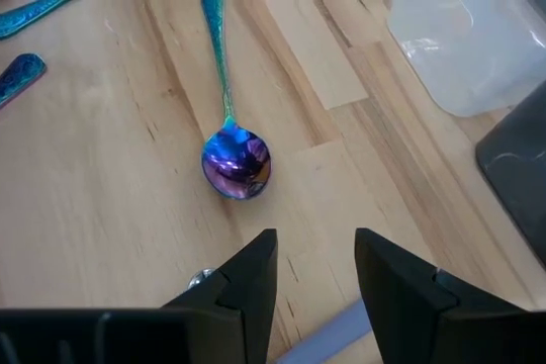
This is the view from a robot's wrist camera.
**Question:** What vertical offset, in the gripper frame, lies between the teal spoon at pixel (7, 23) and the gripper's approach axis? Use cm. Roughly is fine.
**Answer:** 8 up

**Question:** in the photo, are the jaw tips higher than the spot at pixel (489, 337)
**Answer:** yes

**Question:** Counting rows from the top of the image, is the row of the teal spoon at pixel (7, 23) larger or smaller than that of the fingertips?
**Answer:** smaller

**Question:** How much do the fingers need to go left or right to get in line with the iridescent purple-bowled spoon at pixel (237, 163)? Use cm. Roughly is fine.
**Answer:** 4 left

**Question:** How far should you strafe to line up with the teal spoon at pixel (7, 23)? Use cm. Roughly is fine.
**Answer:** 21 left

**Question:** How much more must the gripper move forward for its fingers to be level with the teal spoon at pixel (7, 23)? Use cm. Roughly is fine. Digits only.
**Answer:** 16

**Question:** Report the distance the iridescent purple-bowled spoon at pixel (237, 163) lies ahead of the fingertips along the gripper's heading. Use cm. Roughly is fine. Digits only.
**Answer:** 9

